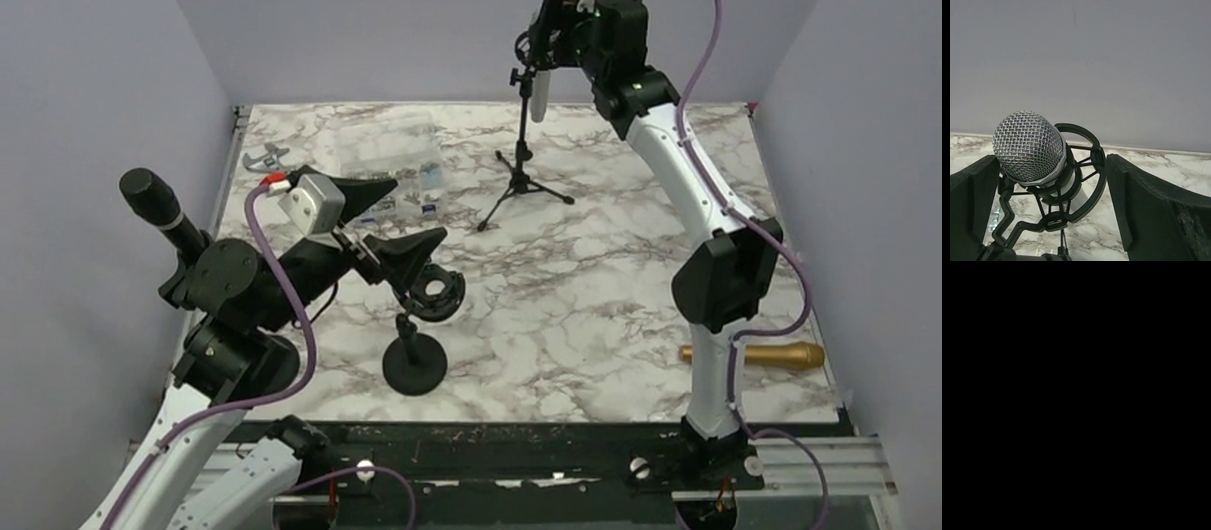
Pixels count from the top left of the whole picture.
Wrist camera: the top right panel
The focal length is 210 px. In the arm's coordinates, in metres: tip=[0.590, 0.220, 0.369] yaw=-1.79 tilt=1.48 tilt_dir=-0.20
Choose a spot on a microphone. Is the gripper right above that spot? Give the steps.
Microphone: at (1028, 145)
Going straight down, the gripper lands at: (1051, 159)
Error right in the picture ≈ -0.009 m
Error up in the picture ≈ 0.000 m
Picture right, in the arm's axes = (cos(yaw), sin(yaw)) = (cos(-1.79), sin(-1.79)) = (-0.217, -0.976)
Picture up, in the arm's axes = (-sin(yaw), cos(yaw)) = (0.976, -0.217)
Move = error right * picture right + error up * picture up = -0.009 * (-0.217, -0.976) + 0.000 * (0.976, -0.217) = (0.002, 0.009) m
New position = tip + move = (0.590, 0.220) + (0.002, 0.009) = (0.592, 0.229) m
Length of the move = sqrt(0.002^2 + 0.009^2) = 0.009 m
Lined up (within 0.02 m)? 0.009 < 0.02, so yes
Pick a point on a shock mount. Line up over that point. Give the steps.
Shock mount: at (1097, 158)
Going straight down, the gripper lands at: (1051, 159)
Error right in the picture ≈ 0.030 m
Error up in the picture ≈ 0.013 m
Picture right, in the arm's axes = (cos(yaw), sin(yaw)) = (cos(-1.79), sin(-1.79)) = (-0.217, -0.976)
Picture up, in the arm's axes = (-sin(yaw), cos(yaw)) = (0.976, -0.217)
Move = error right * picture right + error up * picture up = 0.030 * (-0.217, -0.976) + 0.013 * (0.976, -0.217) = (0.006, -0.032) m
New position = tip + move = (0.590, 0.220) + (0.006, -0.032) = (0.596, 0.188) m
Length of the move = sqrt(0.006^2 + (-0.032)^2) = 0.033 m
Already lined up (within 0.02 m)? 0.033 >= 0.02, so no
